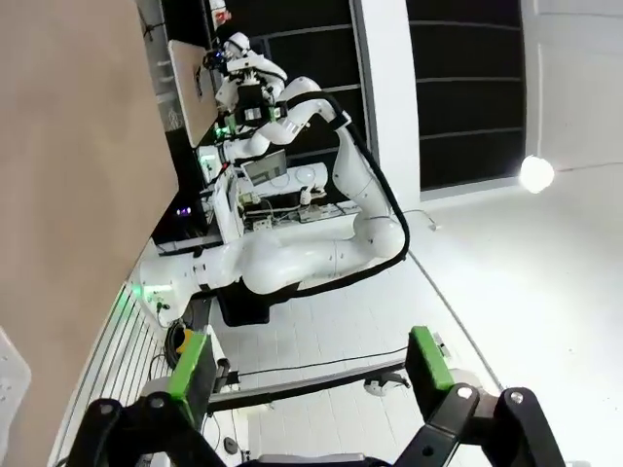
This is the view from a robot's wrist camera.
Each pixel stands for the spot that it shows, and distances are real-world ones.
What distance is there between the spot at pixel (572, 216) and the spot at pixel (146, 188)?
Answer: roughly 5.1 m
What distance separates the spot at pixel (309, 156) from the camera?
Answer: roughly 4.6 m
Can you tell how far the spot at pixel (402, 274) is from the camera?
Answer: roughly 3.7 m
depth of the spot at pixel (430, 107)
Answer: roughly 4.2 m
